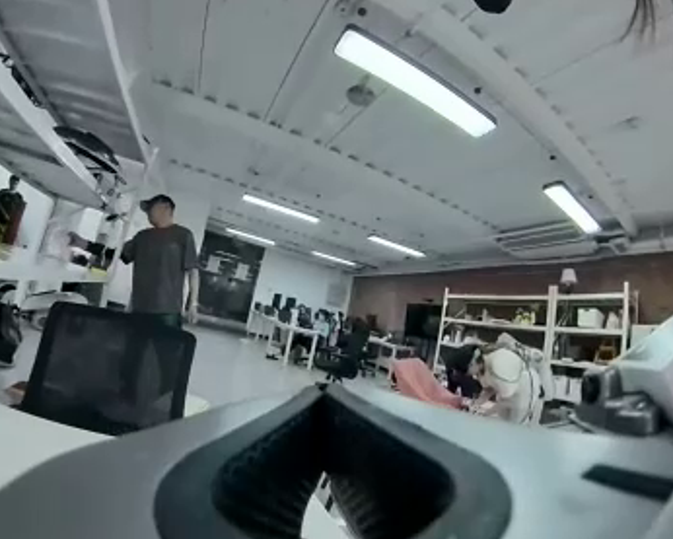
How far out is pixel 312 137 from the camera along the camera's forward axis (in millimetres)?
3032

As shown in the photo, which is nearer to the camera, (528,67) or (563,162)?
(528,67)

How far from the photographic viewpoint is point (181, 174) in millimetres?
4496

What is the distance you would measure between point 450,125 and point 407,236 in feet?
9.804

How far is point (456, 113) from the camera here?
1.748 metres

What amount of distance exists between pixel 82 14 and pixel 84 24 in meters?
0.055

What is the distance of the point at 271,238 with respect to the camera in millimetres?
5209

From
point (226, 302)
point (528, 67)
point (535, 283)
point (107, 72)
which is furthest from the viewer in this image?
point (226, 302)

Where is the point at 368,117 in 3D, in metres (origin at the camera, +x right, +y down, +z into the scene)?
(0.319, -1.426, 2.558)

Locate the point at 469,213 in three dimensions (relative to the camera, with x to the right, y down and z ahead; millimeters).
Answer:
(1965, -804, 4099)

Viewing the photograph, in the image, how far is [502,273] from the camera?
479.3cm

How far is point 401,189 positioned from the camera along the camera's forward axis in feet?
11.956

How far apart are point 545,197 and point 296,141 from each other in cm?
302.9

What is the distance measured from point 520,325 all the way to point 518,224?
1.485m

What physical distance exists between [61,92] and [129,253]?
123.4 cm

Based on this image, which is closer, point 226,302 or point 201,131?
point 201,131

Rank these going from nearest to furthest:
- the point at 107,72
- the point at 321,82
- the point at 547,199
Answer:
the point at 107,72
the point at 321,82
the point at 547,199

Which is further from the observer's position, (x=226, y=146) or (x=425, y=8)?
(x=226, y=146)

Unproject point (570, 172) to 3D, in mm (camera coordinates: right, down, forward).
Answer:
(2444, -952, 2526)

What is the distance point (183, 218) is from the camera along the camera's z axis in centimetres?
509.3

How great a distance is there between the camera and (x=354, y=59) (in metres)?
1.475

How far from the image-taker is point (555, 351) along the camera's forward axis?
11.387ft

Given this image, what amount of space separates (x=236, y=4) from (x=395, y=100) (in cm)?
146.5
